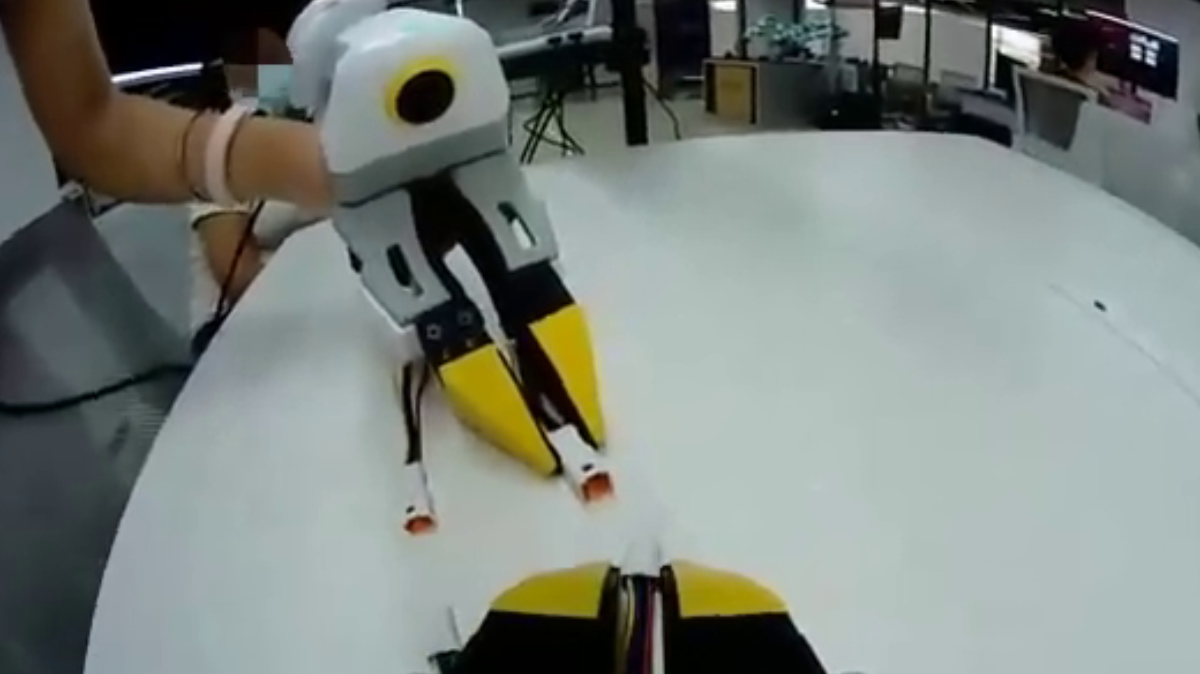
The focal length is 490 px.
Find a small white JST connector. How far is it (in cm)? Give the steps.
Pixel: (582, 467)
Edge pixels: (564, 428), (600, 500)
Size in pixels = sqrt((600 - 564)^2 + (500 - 428)^2) = 80 px
Physical size: about 2.7 cm
Distance = focal length * physical size / size in pixels = 490 * 2.7 / 80 = 16.5 cm
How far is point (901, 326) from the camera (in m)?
0.213
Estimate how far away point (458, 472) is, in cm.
16.1
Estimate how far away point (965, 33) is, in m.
3.173
